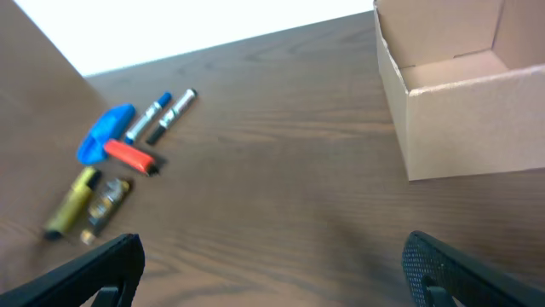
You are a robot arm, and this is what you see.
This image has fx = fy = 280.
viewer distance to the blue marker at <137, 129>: 19.2 inches.
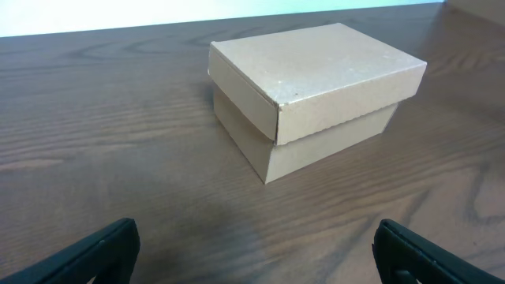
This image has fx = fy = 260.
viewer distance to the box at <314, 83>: 8.8 inches.
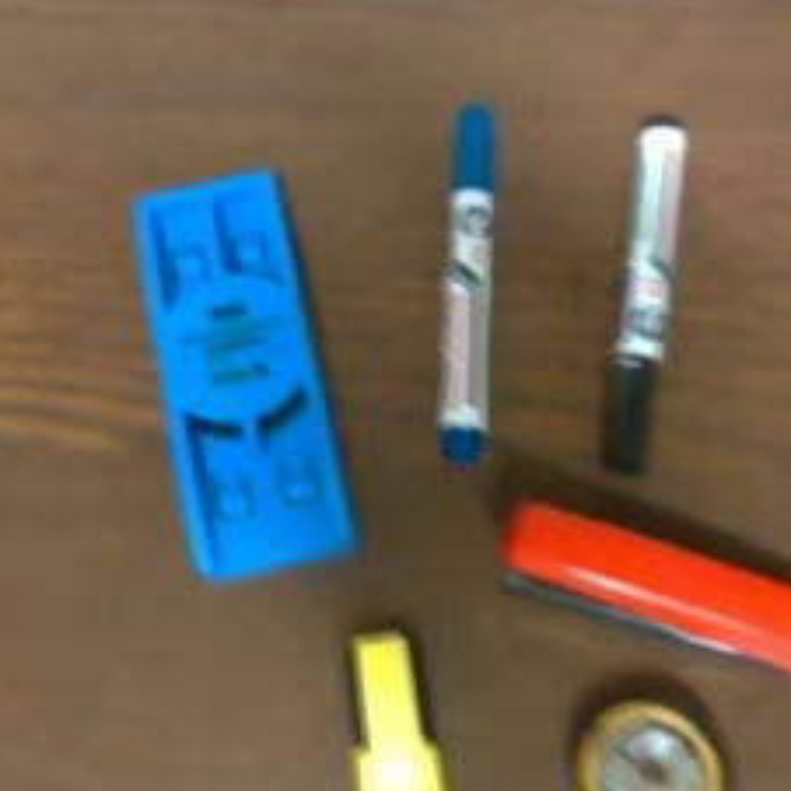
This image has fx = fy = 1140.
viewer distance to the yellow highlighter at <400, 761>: 13.4 inches.
